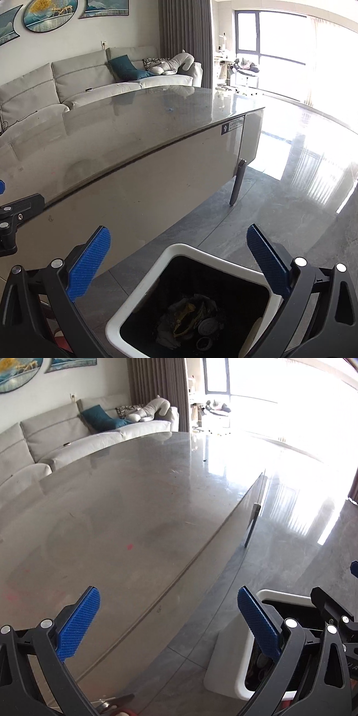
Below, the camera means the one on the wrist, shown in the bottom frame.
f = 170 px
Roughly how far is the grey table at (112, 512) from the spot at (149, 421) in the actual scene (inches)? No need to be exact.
72 in
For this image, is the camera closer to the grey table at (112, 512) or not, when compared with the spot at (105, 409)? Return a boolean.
true
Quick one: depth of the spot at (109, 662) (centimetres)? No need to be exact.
12 cm
